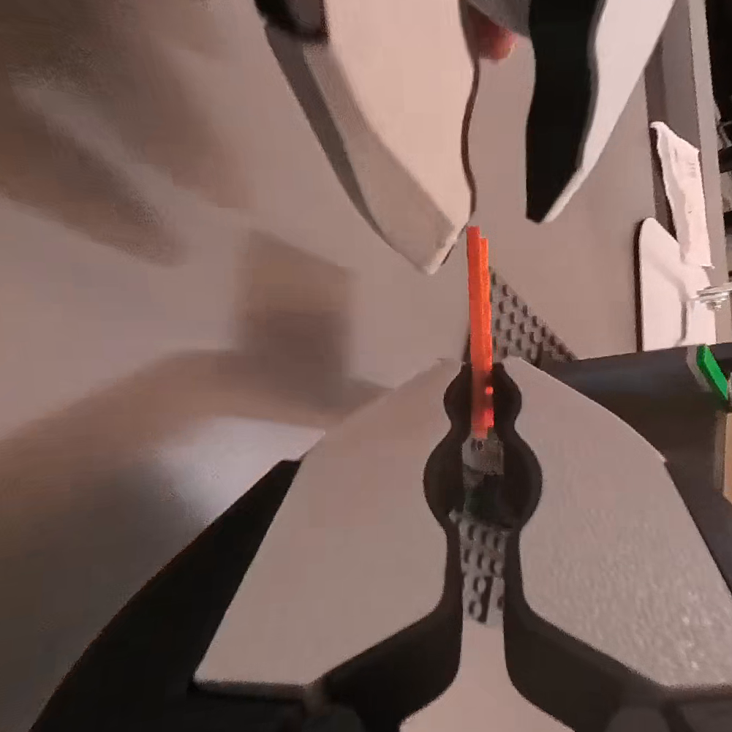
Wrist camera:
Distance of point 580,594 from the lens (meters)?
Depth: 0.068 m.
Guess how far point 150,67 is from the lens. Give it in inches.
5.9 in.
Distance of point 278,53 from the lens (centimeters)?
The camera is 8.9 cm from point 278,53.
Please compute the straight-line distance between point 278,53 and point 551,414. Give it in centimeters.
Best guess: 7.0 cm.
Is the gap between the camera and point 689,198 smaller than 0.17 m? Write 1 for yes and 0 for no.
0
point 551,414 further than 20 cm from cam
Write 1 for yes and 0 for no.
0
